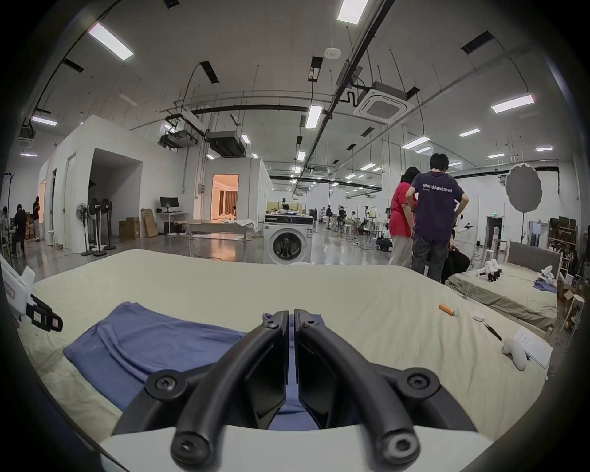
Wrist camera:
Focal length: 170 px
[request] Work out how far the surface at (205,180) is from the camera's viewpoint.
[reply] Around 6.41 meters
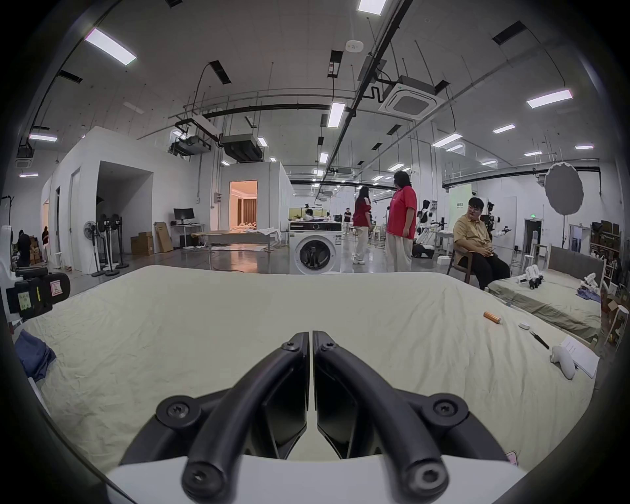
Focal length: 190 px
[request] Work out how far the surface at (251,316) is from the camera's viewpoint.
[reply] Around 0.54 meters
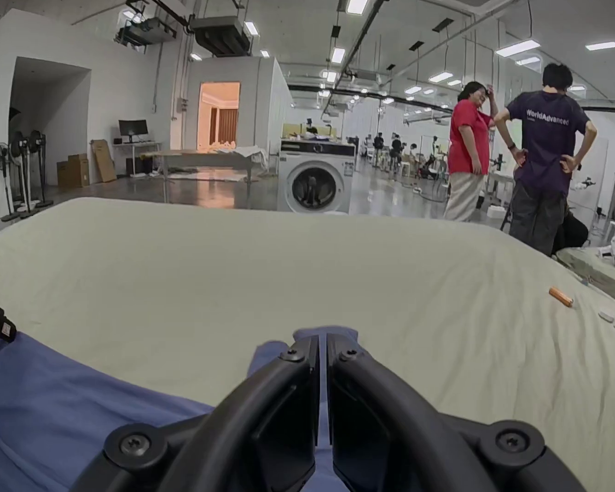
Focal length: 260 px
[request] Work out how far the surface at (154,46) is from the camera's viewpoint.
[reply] Around 4.58 meters
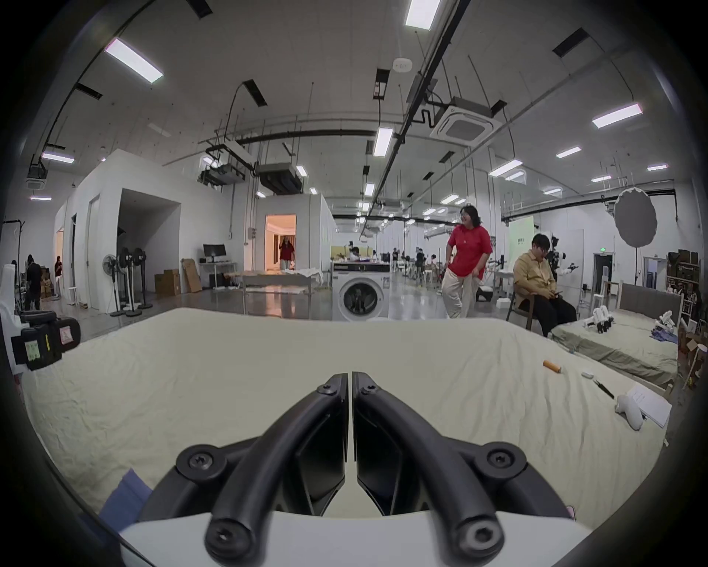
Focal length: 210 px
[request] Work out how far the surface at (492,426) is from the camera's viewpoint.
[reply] Around 0.30 meters
